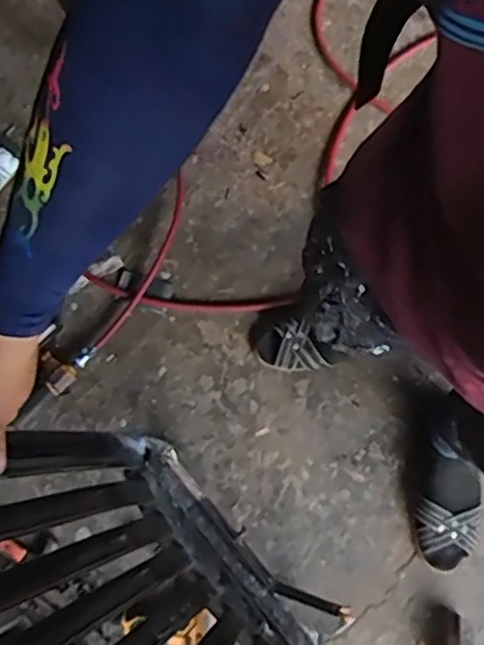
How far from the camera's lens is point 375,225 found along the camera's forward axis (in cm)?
54.2

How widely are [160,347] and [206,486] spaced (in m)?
0.261

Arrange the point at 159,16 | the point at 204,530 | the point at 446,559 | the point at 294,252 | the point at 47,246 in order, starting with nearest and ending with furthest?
the point at 159,16, the point at 47,246, the point at 204,530, the point at 446,559, the point at 294,252

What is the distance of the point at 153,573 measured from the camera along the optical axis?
72.6 centimetres

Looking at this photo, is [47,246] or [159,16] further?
[47,246]

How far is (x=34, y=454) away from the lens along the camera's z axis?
0.647 m

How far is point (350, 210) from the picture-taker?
591 millimetres

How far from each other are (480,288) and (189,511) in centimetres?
52.6

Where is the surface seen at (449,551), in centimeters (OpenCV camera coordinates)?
(33.5, 36.9, 117.7)

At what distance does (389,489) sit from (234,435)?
0.279 meters

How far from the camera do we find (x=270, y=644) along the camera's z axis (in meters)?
0.798

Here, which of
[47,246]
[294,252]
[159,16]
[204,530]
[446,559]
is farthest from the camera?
[294,252]

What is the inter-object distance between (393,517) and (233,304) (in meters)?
0.462

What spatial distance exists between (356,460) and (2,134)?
95.7 centimetres

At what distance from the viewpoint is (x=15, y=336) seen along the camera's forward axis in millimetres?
476

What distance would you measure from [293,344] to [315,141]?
413 mm

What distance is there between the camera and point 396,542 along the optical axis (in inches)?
47.98

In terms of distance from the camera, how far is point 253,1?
0.317 metres

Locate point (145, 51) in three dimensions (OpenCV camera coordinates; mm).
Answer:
(-46, -130, 331)

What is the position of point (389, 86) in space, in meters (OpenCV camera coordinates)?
(0.297, -0.474, 1.406)

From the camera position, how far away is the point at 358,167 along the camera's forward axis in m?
0.591

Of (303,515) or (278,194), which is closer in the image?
(303,515)

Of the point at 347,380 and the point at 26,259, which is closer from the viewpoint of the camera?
the point at 26,259
